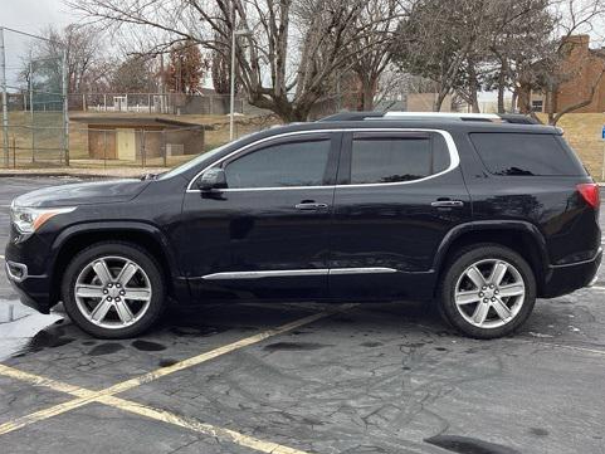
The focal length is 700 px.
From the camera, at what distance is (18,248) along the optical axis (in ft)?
18.1

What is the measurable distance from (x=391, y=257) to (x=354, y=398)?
151 cm

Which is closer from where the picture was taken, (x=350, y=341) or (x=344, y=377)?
(x=344, y=377)

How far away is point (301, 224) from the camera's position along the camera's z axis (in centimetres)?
551

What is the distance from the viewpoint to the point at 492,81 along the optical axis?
4805 cm

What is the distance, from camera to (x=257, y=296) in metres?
5.54

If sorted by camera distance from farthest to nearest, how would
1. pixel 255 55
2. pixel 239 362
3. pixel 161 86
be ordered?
pixel 161 86 → pixel 255 55 → pixel 239 362

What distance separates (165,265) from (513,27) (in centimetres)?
3047

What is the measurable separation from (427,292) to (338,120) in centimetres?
160

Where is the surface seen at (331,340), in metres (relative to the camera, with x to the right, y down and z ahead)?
(0.24, 0.92, 5.66)

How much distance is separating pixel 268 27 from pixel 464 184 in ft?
79.3

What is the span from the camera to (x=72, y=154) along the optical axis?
48188mm

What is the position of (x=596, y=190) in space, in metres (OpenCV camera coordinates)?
(2.45, -0.30, 5.84)

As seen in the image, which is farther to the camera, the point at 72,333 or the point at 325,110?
the point at 325,110

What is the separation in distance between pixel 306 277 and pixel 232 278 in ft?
1.92

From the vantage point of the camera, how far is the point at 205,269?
550 centimetres

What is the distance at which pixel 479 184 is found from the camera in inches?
225

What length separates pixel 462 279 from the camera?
5.71 m

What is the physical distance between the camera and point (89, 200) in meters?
5.51

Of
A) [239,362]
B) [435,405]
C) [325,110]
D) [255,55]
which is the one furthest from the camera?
[325,110]

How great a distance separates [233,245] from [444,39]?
26.2m

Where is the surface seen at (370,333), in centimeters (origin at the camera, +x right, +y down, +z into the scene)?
(57, 90, 587)

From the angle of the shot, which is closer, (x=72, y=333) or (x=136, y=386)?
(x=136, y=386)
